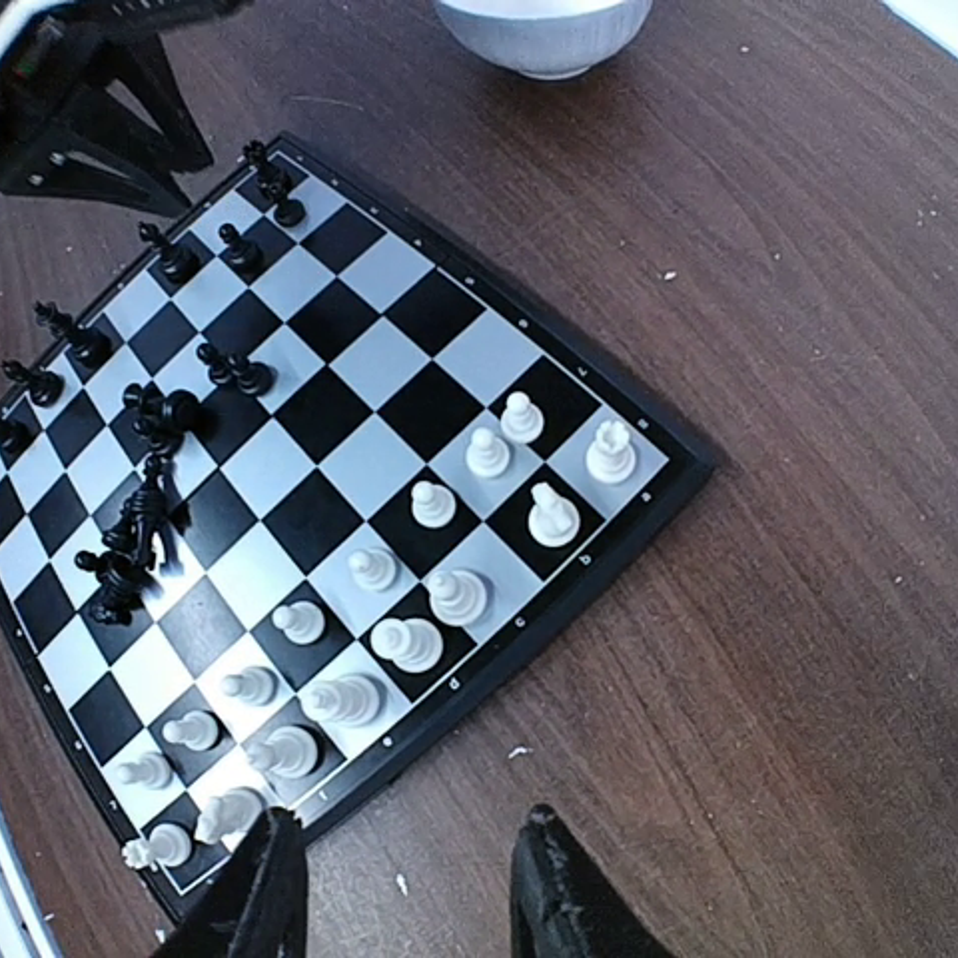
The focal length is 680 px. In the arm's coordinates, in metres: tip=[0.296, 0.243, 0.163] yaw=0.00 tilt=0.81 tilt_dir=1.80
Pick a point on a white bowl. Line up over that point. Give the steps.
White bowl: pixel (537, 38)
Going straight down, the gripper lands at: (504, 768)
Gap right in the image ≈ 0.049 m
Gap up in the image ≈ 0.304 m
Image right, in the arm's axes = (cos(yaw), sin(yaw)) = (cos(0.00), sin(0.00)) = (1.000, 0.000)
Image up, in the arm's axes = (-sin(yaw), cos(yaw)) = (0.000, 1.000)
Move = gap right × image right + gap up × image up = 0.049 × (1.000, 0.000) + 0.304 × (0.000, 1.000) = (0.049, 0.304) m
New position = tip + move = (0.296, 0.243) + (0.049, 0.304) = (0.345, 0.547) m
Distance to move = √(0.049² + 0.304²) = 0.308 m
Lined up already (within 0.02 m)? 0.308 ≥ 0.02, so no
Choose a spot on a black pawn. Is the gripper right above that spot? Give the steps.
Black pawn: pixel (40, 384)
Going straight down, the gripper lands at: (504, 768)
Gap right in the image ≈ -0.219 m
Gap up in the image ≈ 0.176 m
Image right, in the arm's axes = (cos(yaw), sin(yaw)) = (cos(0.00), sin(0.00)) = (1.000, 0.000)
Image up, in the arm's axes = (-sin(yaw), cos(yaw)) = (0.000, 1.000)
Move = gap right × image right + gap up × image up = -0.219 × (1.000, 0.000) + 0.176 × (0.000, 1.000) = (-0.219, 0.176) m
New position = tip + move = (0.296, 0.243) + (-0.219, 0.176) = (0.077, 0.419) m
Distance to move = √((-0.219)² + 0.176²) = 0.281 m
Lined up (within 0.02 m)? 0.281 ≥ 0.02, so no
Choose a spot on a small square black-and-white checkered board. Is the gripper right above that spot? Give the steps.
Small square black-and-white checkered board: pixel (396, 344)
Going straight down, the gripper lands at: (504, 768)
Gap right in the image ≈ -0.032 m
Gap up in the image ≈ 0.167 m
Image right, in the arm's axes = (cos(yaw), sin(yaw)) = (cos(0.00), sin(0.00)) = (1.000, 0.000)
Image up, in the arm's axes = (-sin(yaw), cos(yaw)) = (0.000, 1.000)
Move = gap right × image right + gap up × image up = -0.032 × (1.000, 0.000) + 0.167 × (0.000, 1.000) = (-0.032, 0.167) m
New position = tip + move = (0.296, 0.243) + (-0.032, 0.167) = (0.264, 0.410) m
Distance to move = √((-0.032)² + 0.167²) = 0.170 m
Lined up (within 0.02 m)? 0.170 ≥ 0.02, so no
